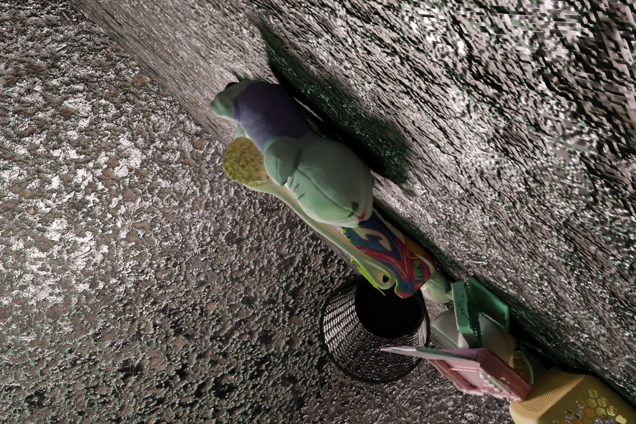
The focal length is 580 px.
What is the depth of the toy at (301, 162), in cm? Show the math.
Opposite edges: (228, 86), (367, 220)
True span: about 22.1 cm
Apparent span = sqrt((367 - 228)^2 + (220 - 86)^2) = 193 px
Distance from the camera = focal length * true span / apparent span = 580 * 22.1 / 193 = 66.4 cm
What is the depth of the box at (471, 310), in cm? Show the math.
Opposite edges: (472, 276), (472, 347)
True span: about 10.2 cm
Apparent span = 347 - 276 = 71 px
Distance from the camera = focal length * true span / apparent span = 580 * 10.2 / 71 = 83.3 cm
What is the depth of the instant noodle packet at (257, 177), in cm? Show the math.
Opposite edges: (234, 131), (300, 216)
True span: about 20.8 cm
Apparent span = sqrt((300 - 234)^2 + (216 - 131)^2) = 108 px
Distance from the camera = focal length * true span / apparent span = 580 * 20.8 / 108 = 111.7 cm
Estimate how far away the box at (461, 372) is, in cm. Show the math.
Opposite edges: (380, 350), (516, 373)
True span: about 21.0 cm
Apparent span = sqrt((516 - 380)^2 + (373 - 350)^2) = 138 px
Distance from the camera = focal length * true span / apparent span = 580 * 21.0 / 138 = 88.3 cm
